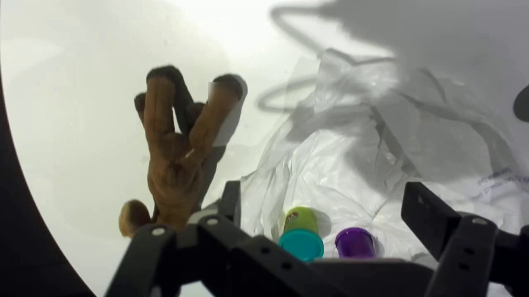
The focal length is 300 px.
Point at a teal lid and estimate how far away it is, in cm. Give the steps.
Position in the image: (300, 241)
Edge pixels: (283, 234), (322, 253)
Size in the image = √((322 − 283)² + (253 − 234)²) = 43 px
Actual size ≈ 5.0 cm
Distance = focal length × actual size ÷ size in the image = 300 × 5.0 ÷ 43 = 34.9 cm
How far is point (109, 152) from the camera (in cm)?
37.7
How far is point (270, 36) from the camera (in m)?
0.295
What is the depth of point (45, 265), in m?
1.613
